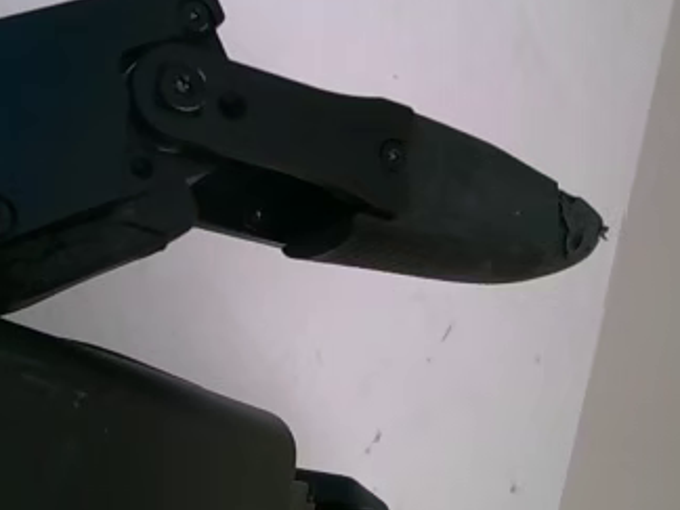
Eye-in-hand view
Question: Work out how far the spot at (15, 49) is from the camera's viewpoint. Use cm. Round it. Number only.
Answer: 7

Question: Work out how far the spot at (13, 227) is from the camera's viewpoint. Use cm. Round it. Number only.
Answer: 7

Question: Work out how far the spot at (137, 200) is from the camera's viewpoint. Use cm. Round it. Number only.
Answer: 8

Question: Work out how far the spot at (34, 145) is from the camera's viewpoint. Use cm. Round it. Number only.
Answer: 7

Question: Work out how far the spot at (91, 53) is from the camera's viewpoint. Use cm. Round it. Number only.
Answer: 8

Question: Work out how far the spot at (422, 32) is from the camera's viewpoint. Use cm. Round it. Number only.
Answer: 30

